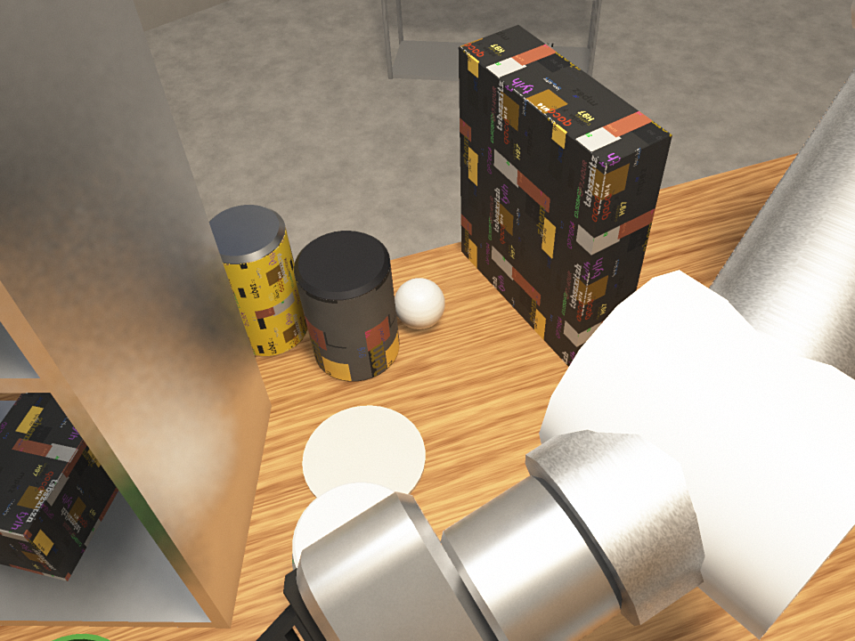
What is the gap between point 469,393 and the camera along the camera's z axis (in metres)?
0.65

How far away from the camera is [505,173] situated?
0.61 metres

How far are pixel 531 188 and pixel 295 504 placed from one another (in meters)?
0.29

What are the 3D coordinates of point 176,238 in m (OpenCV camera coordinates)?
(-0.140, -0.046, 0.440)

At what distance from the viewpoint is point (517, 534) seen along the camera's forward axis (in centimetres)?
28.7

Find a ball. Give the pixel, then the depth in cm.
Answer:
(419, 304), 66.4 cm

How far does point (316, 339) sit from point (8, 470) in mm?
234

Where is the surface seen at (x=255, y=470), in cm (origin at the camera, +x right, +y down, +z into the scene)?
(-13.1, 11.4, 59.7)

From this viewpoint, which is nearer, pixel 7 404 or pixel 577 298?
pixel 577 298

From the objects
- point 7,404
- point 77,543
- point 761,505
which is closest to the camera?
point 761,505

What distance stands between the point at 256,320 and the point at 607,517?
1.387ft

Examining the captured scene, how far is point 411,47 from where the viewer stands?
2.60 m

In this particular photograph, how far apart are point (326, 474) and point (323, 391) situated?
81 millimetres

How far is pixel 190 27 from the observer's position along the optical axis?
277.2cm

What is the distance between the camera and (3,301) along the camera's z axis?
0.28 meters

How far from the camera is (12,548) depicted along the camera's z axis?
52.1cm

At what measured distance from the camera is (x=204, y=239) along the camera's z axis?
19.14 inches

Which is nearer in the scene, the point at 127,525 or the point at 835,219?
the point at 835,219
